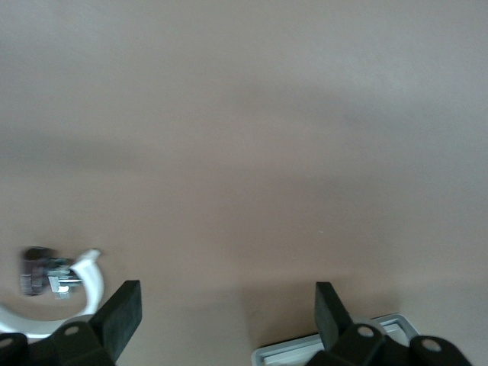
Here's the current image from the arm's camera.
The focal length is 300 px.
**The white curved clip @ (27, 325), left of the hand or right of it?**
Confirmed: left.

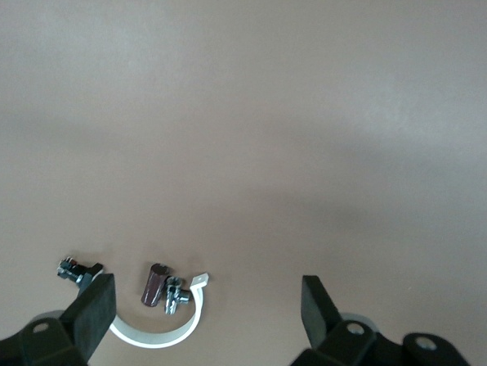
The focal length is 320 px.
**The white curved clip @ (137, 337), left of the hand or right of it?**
Confirmed: left.

